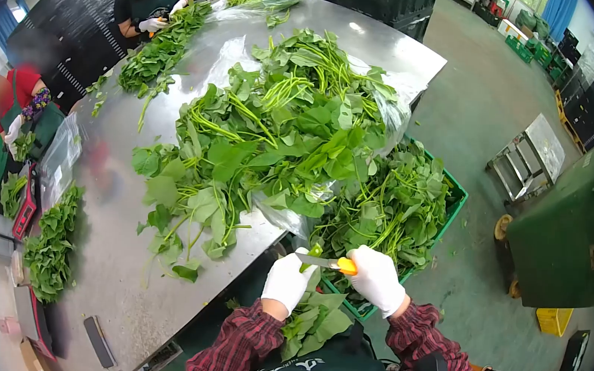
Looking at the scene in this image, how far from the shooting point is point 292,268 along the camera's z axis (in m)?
0.34

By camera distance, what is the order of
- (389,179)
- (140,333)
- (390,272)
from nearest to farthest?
1. (390,272)
2. (140,333)
3. (389,179)

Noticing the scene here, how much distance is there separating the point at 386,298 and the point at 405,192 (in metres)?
0.34

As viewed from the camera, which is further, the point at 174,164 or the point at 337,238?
the point at 337,238

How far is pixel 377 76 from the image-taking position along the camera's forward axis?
0.55 metres

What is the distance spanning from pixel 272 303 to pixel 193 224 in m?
0.28

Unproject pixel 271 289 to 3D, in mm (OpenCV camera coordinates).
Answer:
(-40, 164, 333)

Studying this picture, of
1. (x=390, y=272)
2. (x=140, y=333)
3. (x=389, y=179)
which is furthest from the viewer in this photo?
(x=389, y=179)

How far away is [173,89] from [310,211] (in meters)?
0.65

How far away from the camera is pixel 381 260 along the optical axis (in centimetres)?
34.4

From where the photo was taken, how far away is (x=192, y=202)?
462 millimetres

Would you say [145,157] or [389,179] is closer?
[145,157]

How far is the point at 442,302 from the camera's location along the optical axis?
43.25 inches

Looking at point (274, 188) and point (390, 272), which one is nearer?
point (390, 272)

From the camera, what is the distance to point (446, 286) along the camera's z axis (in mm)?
1111

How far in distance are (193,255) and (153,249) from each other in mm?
126

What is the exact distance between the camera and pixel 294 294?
1.052 feet

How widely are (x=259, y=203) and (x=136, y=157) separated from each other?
323mm

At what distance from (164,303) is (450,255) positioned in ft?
4.96

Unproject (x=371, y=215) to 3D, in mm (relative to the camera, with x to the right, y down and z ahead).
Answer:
(217, 86, 643)

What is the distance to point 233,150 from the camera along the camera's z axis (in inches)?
16.19

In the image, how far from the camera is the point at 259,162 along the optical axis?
44.8 centimetres

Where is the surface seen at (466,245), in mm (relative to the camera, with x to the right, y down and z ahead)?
(1123, 389, 1176)
